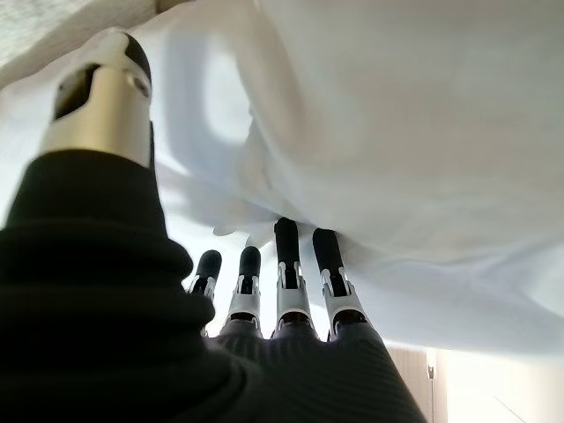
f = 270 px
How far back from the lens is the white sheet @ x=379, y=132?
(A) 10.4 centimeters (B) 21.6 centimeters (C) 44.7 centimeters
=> (A) 10.4 centimeters
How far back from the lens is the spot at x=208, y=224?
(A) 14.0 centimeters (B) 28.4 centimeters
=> (A) 14.0 centimeters
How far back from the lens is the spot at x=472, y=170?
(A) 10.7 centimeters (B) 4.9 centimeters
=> (A) 10.7 centimeters
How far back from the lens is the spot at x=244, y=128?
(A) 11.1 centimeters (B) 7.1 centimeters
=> (A) 11.1 centimeters
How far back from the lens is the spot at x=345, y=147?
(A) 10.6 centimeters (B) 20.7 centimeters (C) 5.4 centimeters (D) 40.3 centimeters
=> (A) 10.6 centimeters
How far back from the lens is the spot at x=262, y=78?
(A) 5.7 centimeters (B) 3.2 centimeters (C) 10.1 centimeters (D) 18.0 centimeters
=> (C) 10.1 centimeters
